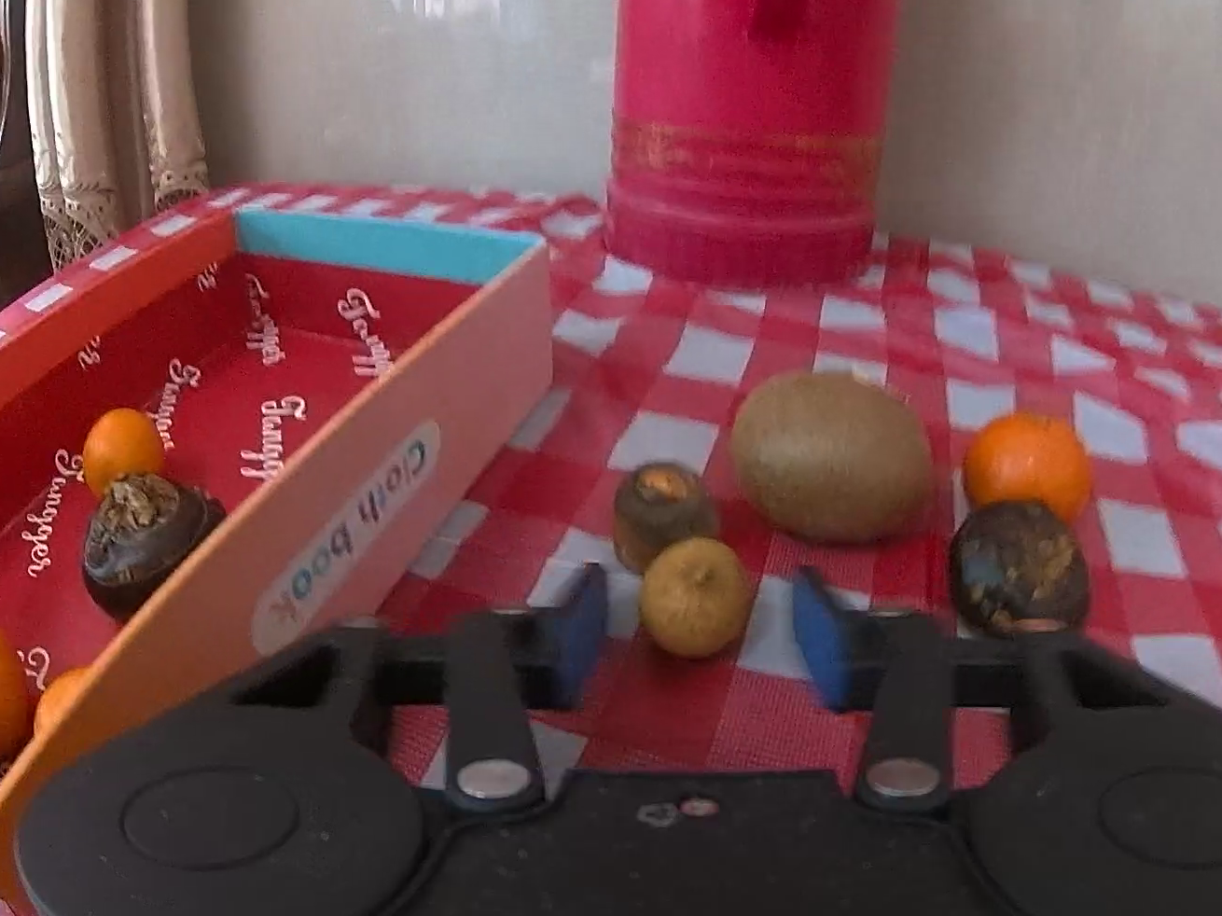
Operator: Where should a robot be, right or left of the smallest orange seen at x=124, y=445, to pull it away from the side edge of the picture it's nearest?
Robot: right
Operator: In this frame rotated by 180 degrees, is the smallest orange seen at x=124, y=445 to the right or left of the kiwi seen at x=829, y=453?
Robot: right
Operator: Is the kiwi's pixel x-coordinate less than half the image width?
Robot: no
